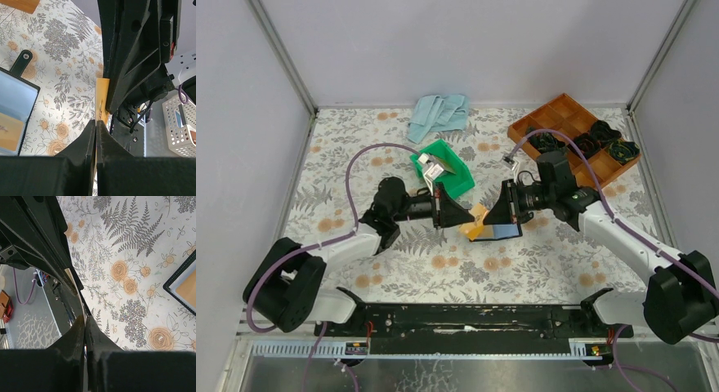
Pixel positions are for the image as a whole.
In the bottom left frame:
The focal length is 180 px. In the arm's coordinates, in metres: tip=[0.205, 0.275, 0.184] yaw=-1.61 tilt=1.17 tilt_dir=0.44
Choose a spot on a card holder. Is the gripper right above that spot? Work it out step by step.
Card holder: pixel (173, 283)
Spot straight below the gripper: (173, 314)
Error right in the picture ≈ 0.010 m
Error up in the picture ≈ 0.042 m
Picture right, in the arm's axes = (cos(yaw), sin(yaw)) = (cos(-1.61), sin(-1.61)) = (-0.039, -0.999)
Picture up, in the arm's axes = (-sin(yaw), cos(yaw)) = (0.999, -0.039)
Move = error right × picture right + error up × picture up = 0.010 × (-0.039, -0.999) + 0.042 × (0.999, -0.039) = (0.042, -0.012) m
Goal = tip + move = (0.205, 0.275) + (0.042, -0.012) = (0.247, 0.263) m
Length of the move = √(0.042² + (-0.012)²) = 0.044 m
Lined up (within 0.02 m)? 0.044 ≥ 0.02, so no
